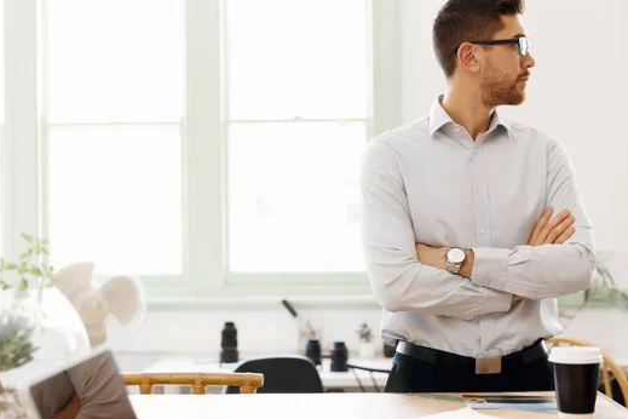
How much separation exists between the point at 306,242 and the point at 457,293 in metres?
2.67

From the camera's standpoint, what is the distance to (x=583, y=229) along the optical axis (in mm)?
2492

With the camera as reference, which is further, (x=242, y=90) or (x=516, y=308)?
(x=242, y=90)

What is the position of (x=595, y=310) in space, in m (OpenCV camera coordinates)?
(1.48, 0.53, 4.68)

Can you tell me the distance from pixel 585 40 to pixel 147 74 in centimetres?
241

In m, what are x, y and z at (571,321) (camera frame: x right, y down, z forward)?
(1.35, 0.58, 4.65)

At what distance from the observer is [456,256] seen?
2364 millimetres

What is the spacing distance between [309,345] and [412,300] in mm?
2160

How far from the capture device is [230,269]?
499 centimetres

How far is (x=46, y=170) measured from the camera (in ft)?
16.6

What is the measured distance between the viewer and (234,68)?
4994 millimetres

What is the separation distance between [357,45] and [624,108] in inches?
58.4

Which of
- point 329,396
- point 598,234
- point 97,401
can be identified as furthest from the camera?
point 598,234

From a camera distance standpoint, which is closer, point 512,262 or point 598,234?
point 512,262

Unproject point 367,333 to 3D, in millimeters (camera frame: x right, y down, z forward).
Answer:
(270, 629, 4522)

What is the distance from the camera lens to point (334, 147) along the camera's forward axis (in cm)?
498

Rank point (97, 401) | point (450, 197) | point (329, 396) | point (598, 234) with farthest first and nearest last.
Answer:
point (598, 234)
point (450, 197)
point (329, 396)
point (97, 401)

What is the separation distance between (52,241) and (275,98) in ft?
4.90

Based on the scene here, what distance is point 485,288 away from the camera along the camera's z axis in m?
2.34

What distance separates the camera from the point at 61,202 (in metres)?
5.06

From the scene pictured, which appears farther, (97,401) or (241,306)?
(241,306)

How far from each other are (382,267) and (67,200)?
10.1 feet

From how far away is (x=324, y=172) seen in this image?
4.98 metres
